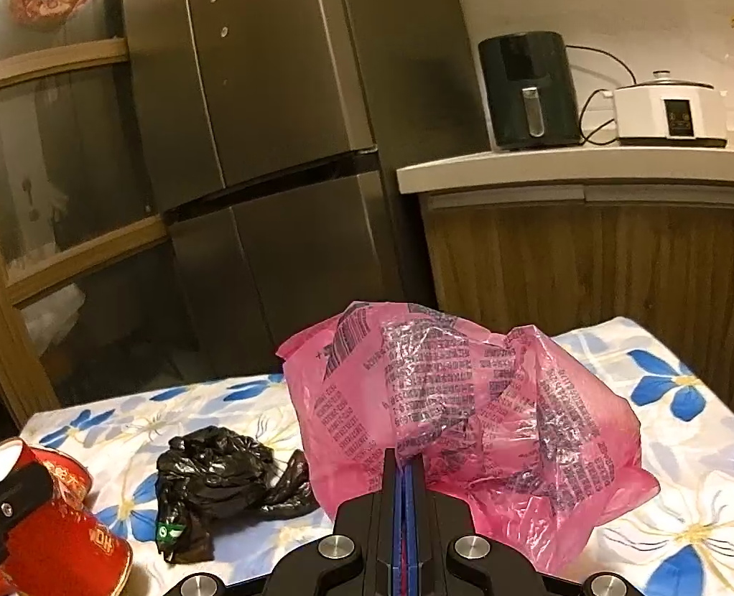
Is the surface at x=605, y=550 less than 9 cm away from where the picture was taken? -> No
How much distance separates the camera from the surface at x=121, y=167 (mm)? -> 1142
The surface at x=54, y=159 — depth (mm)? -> 955
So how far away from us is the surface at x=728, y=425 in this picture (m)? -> 0.208
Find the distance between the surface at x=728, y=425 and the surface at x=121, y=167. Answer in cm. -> 144.6
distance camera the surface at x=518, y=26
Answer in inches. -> 40.8
